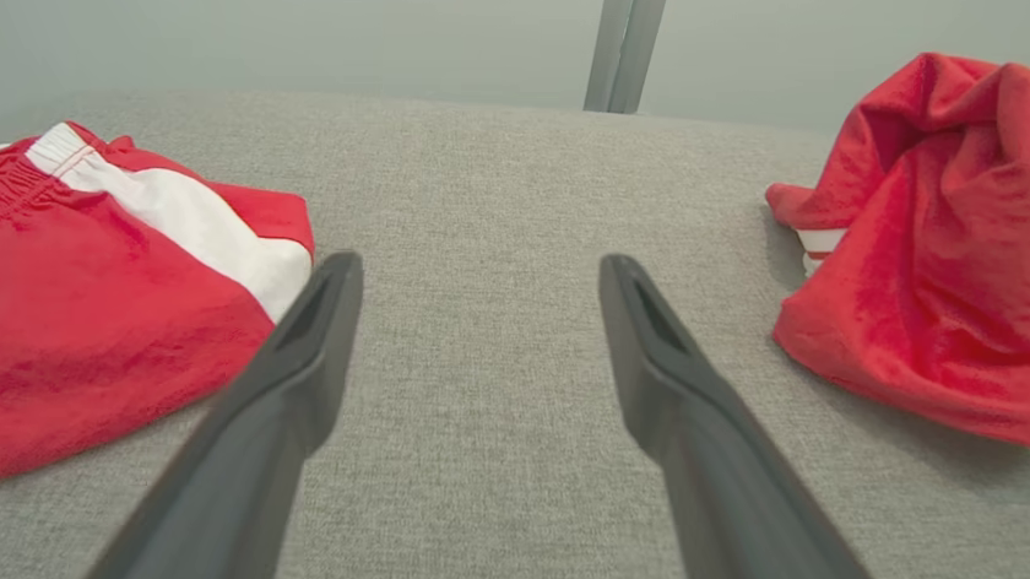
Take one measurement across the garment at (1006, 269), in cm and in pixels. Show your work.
Real span ≈ 12.4 cm
Opposite edges: (1006, 65), (1006, 439)
Apparent span = 439 - 65 = 374 px
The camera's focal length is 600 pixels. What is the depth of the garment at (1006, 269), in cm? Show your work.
Depth = focal length * real span / apparent span = 600 * 12.4 / 374 = 19.9 cm
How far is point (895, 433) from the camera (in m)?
0.214
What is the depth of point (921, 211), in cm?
21.9
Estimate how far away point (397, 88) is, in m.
0.744
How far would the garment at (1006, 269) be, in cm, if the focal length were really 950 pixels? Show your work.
Depth = focal length * real span / apparent span = 950 * 12.4 / 374 = 31.5 cm
